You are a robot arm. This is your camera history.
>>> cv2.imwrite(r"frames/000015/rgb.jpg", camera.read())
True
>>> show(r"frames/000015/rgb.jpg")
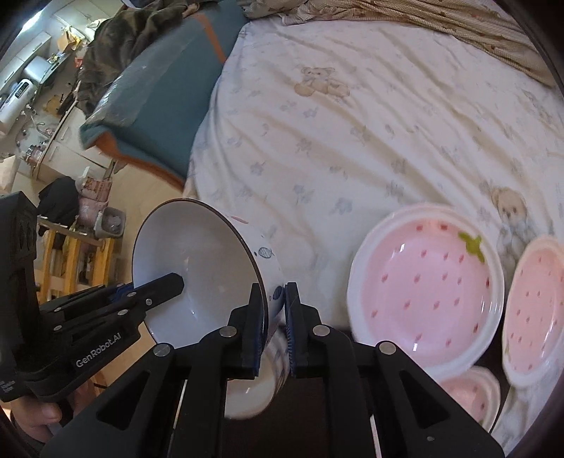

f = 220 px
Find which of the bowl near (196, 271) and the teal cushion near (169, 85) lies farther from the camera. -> teal cushion
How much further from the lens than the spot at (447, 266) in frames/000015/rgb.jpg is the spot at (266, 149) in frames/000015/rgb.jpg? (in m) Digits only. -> 0.128
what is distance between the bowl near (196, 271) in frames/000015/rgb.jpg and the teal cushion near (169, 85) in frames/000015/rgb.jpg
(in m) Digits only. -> 0.365
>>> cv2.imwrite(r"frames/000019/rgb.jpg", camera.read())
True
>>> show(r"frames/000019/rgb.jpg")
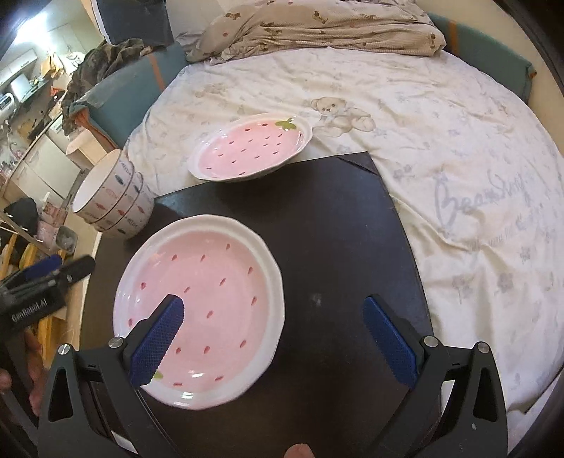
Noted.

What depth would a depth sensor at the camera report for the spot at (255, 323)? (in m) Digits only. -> 0.170
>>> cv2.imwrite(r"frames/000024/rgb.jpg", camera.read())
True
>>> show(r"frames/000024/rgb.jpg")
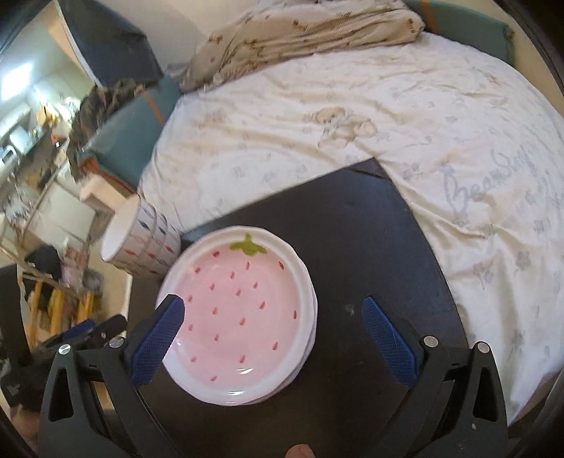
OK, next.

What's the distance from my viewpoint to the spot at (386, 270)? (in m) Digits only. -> 0.206
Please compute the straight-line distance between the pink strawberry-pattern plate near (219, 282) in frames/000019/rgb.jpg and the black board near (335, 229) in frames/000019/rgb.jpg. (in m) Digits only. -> 0.135
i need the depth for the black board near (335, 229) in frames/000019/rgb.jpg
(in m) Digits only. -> 0.231
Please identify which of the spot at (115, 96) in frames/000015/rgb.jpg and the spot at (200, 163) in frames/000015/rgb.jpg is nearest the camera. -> spot at (115, 96) in frames/000015/rgb.jpg
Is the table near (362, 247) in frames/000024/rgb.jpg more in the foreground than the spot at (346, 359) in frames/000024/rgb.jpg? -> no
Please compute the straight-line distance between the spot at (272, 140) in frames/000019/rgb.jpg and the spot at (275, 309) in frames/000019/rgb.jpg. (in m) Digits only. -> 0.277
